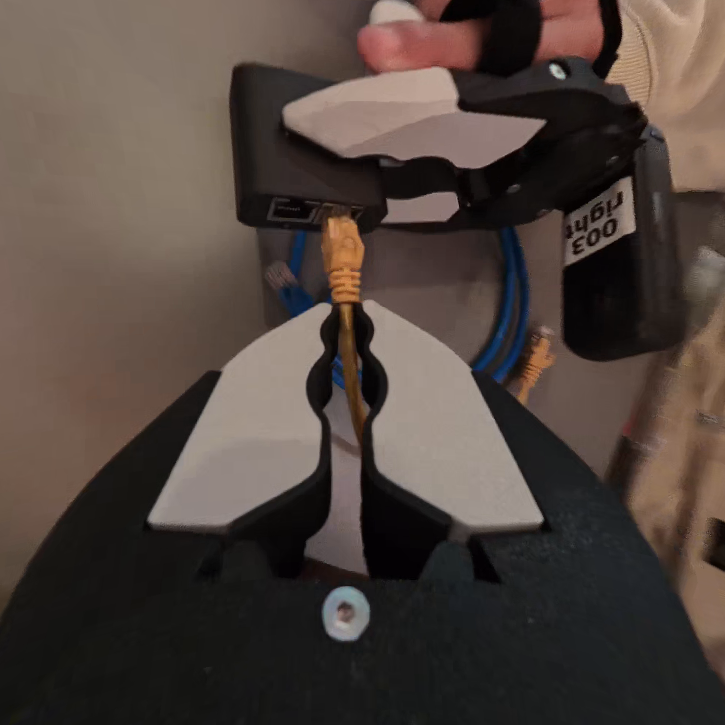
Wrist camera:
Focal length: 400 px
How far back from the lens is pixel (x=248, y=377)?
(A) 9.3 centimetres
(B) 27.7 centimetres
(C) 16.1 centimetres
A
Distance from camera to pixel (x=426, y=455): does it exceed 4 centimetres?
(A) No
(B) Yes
B
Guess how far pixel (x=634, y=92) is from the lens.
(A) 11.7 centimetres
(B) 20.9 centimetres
B
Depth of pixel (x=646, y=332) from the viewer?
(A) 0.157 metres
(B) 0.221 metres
A
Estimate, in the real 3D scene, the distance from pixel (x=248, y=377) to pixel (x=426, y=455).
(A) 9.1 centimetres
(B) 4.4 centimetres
B
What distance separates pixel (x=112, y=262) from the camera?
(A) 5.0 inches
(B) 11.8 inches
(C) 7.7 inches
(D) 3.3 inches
C
